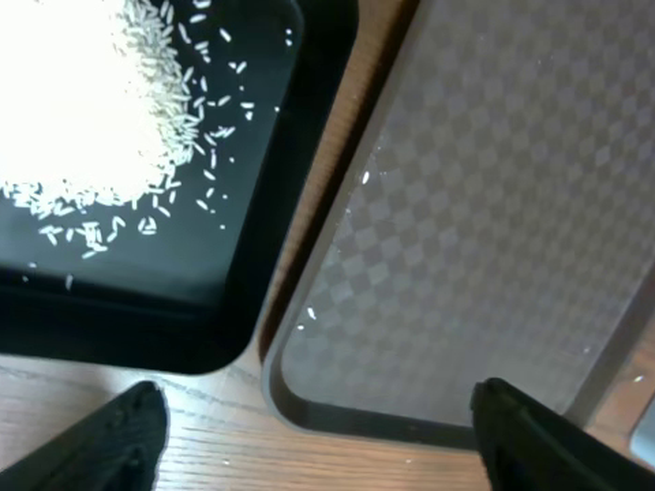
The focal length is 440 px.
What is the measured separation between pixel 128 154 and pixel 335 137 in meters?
0.101

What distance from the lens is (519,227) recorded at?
0.296 m

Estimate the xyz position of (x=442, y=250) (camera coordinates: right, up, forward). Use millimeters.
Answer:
(72, -3, 280)

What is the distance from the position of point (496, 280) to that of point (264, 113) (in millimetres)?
192

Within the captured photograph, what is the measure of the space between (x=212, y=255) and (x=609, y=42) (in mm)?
270

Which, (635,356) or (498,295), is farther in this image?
(635,356)

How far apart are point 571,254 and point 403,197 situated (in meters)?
0.151

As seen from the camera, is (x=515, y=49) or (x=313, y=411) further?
(x=313, y=411)

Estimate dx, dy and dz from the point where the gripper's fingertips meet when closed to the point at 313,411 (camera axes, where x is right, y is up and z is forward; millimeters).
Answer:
(-6, -72, 187)

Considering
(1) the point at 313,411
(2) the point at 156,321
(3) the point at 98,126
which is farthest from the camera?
(1) the point at 313,411

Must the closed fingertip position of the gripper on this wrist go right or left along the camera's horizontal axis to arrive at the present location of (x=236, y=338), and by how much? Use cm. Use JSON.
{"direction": "left", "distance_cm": 4.1}

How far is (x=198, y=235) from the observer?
0.223 metres

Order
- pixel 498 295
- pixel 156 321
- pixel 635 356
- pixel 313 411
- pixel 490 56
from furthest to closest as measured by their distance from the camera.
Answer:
pixel 635 356
pixel 498 295
pixel 313 411
pixel 490 56
pixel 156 321

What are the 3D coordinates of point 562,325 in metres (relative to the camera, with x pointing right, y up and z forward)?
(0.181, -0.062, 0.345)

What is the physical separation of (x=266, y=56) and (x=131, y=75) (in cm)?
6.1

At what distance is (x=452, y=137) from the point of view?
256mm

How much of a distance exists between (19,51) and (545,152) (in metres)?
0.284

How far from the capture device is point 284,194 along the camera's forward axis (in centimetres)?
20.8

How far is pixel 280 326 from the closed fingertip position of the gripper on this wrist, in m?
0.149

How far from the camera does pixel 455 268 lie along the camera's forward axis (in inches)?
11.36

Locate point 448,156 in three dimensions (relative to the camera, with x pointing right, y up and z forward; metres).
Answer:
(0.070, 0.052, 0.259)

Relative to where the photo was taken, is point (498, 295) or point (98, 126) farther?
point (498, 295)

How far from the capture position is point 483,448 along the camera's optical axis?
9.3cm

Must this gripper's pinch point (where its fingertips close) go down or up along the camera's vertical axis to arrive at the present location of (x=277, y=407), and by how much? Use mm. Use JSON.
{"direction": "down", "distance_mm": 61}

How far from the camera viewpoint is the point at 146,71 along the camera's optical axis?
7.45 inches

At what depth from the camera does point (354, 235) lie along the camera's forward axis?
255mm

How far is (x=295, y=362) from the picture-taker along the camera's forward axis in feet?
0.883
